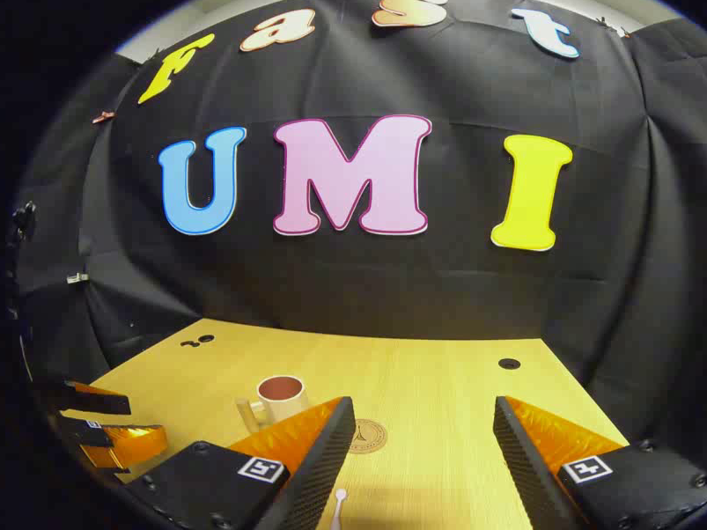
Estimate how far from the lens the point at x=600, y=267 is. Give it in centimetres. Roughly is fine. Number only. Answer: 52
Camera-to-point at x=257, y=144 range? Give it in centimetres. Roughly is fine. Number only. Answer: 60
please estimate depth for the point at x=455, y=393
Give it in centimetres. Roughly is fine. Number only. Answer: 44
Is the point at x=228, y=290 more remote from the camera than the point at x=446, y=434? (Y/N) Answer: Y.
